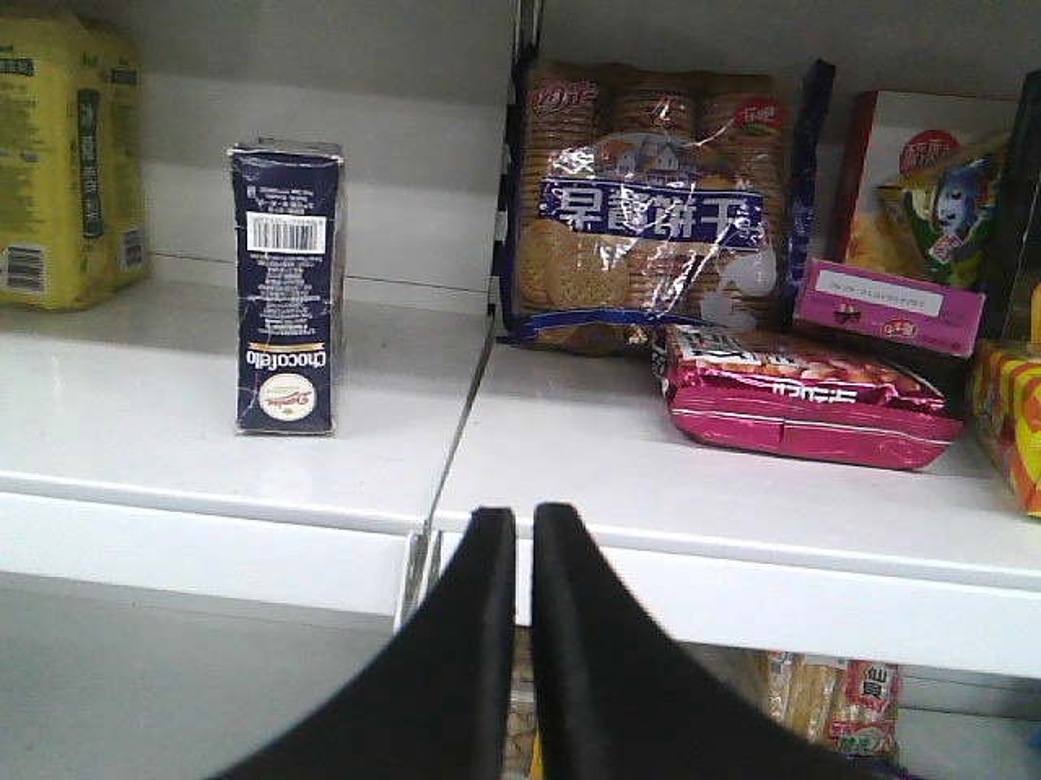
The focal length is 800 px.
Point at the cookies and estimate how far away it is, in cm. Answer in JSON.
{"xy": [288, 291], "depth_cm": 33.4}
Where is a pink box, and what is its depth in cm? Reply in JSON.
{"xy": [895, 301], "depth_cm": 41.2}
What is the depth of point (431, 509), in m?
0.31
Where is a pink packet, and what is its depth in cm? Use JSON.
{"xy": [799, 398], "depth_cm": 35.8}
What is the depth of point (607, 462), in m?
0.35
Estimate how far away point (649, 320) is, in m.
0.51
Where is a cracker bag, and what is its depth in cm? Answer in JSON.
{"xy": [653, 212], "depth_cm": 50.5}
